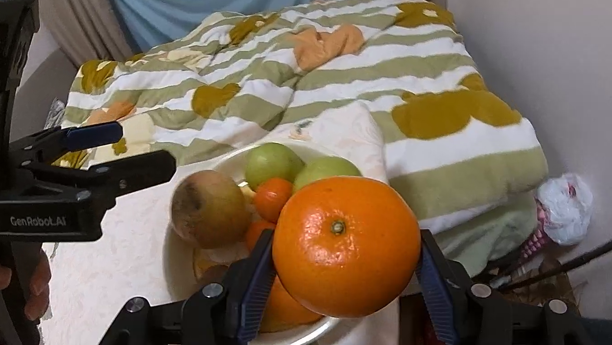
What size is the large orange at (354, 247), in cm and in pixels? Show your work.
Actual size ≈ 5.3 cm
Edges: (273, 247), (420, 247)
Size in the image = 420 - 273 = 147 px
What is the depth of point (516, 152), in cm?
37.0
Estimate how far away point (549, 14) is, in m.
0.445
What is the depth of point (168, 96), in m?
0.759
